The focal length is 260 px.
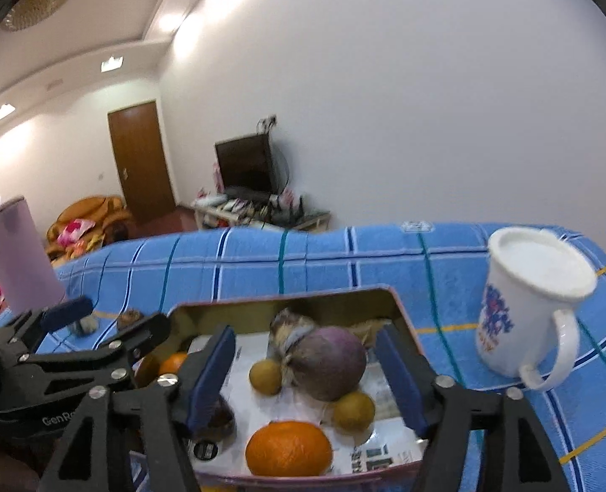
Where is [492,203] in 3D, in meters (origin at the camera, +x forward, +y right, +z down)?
(0.844, 0.778, -0.190)

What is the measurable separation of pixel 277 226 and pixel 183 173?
2.88 m

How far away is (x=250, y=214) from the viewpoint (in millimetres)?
1697

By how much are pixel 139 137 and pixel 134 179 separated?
0.73 metres

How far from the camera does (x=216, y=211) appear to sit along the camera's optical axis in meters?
2.03

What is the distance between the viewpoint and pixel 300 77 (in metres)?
1.35

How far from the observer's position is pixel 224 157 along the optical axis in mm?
2060

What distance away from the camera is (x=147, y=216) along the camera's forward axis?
3923mm

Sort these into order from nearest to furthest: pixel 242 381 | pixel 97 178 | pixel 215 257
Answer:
pixel 242 381
pixel 215 257
pixel 97 178

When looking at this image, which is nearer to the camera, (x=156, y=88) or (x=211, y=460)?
(x=211, y=460)

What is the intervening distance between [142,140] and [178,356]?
15.385ft

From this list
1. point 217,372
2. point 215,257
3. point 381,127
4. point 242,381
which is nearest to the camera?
point 217,372

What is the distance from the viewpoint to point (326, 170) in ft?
4.93

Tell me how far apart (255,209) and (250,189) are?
29.9cm

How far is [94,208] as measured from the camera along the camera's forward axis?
2.88 metres

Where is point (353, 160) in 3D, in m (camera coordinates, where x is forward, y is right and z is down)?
(1.328, 0.271, -0.466)

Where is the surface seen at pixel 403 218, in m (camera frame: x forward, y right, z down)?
(1.230, 0.503, -0.142)

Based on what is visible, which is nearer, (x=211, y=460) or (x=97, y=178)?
(x=211, y=460)

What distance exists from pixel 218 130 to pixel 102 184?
264.7 centimetres

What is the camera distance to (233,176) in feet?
6.80

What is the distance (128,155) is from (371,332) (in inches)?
185.48

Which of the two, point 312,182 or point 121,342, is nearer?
point 121,342

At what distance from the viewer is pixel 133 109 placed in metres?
3.25
